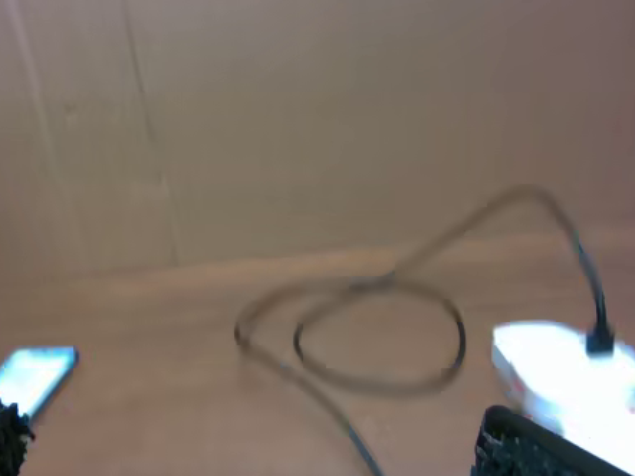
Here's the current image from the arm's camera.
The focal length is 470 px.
tcp to the point located at x=568, y=377 along the approach axis, how far
Answer in cm.
Answer:
Still 15.1 cm.
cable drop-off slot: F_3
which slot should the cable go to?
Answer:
F_3
Should you shift left or right to be lined up with the point located at x=568, y=377?
Answer:
From what I can see, right.
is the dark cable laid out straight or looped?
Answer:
looped loosely
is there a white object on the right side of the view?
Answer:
Yes, there's a white object at the right edge.
Right or left: which way to slide the gripper toward the phone located at x=28, y=377?
Answer:
Left, judging by the image.
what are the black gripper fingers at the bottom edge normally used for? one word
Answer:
grasping
